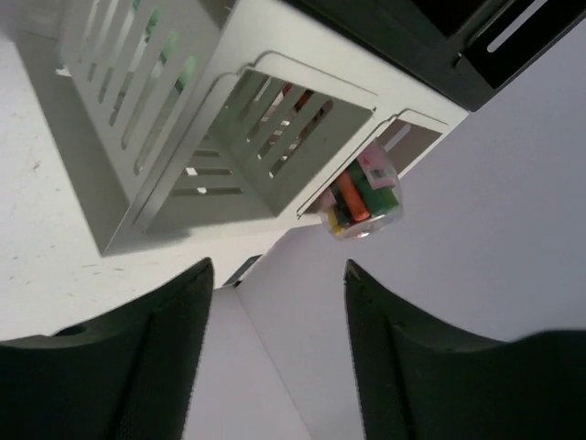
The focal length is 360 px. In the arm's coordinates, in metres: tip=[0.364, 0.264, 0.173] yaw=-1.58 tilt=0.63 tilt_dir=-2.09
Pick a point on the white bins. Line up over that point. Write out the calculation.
White bins: pixel (165, 138)
Where the gripper would land: (240, 205)
Offset right in the image ~ -0.016 m
Offset up in the image ~ 0.058 m
Image right, in the arm's axes = (cos(yaw), sin(yaw)) = (cos(-1.58), sin(-1.58)) = (-0.009, -1.000)
Image up, in the arm's axes = (-sin(yaw), cos(yaw)) = (1.000, -0.009)
Move = offset right * image right + offset up * image up = -0.016 * (-0.009, -1.000) + 0.058 * (1.000, -0.009) = (0.058, 0.015) m
Target = tip + move = (0.364, 0.264) + (0.058, 0.015) = (0.422, 0.279) m
Distance to move = sqrt(0.058**2 + 0.015**2) = 0.060 m
Lined up already (within 0.02 m)? 0.060 >= 0.02, so no
